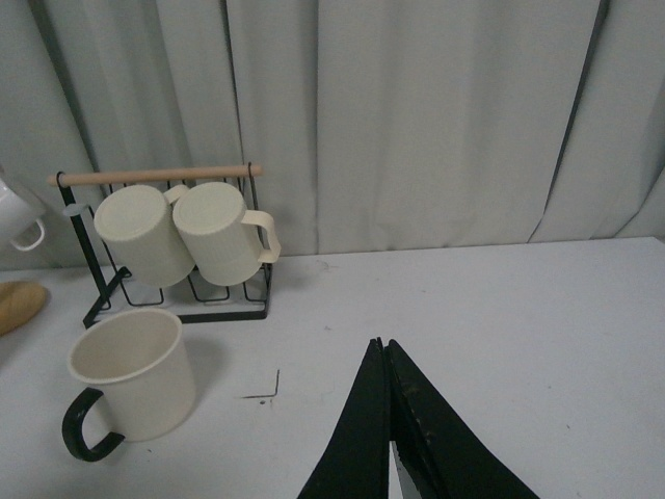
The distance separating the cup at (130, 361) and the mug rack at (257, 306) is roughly 16.8 centimeters.
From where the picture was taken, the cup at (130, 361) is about 41.2 centimeters away.
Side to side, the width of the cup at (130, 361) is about 9.0 centimeters.
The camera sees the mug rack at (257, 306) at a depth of 53.7 centimeters.
